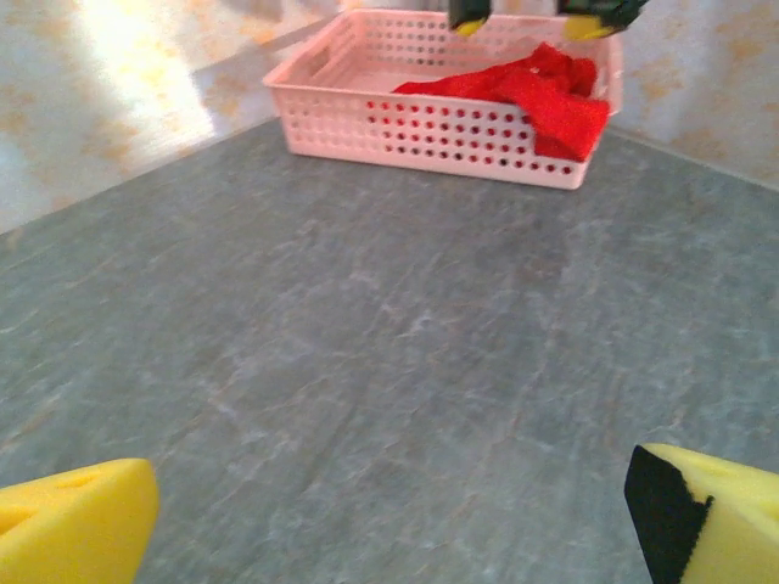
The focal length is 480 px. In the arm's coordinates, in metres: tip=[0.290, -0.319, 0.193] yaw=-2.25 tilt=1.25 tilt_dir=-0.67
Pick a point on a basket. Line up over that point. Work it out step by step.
Basket: pixel (426, 122)
Going straight down, the gripper lands: below the picture
Error right in the picture: about 0.031 m
Error up in the picture: about 0.396 m
Picture right, in the arm's axes = (cos(yaw), sin(yaw)) = (cos(-2.25), sin(-2.25)) = (-0.628, -0.778)
Picture up, in the arm's axes = (-sin(yaw), cos(yaw)) = (0.778, -0.628)
Move = error right * picture right + error up * picture up = 0.031 * (-0.628, -0.778) + 0.396 * (0.778, -0.628) = (0.289, -0.273) m
Target = tip + move = (0.290, -0.319) + (0.289, -0.273) = (0.579, -0.592) m
Distance to move = sqrt(0.289^2 + (-0.273)^2) = 0.398 m
Lined up already (within 0.02 m)? 0.398 >= 0.02, so no
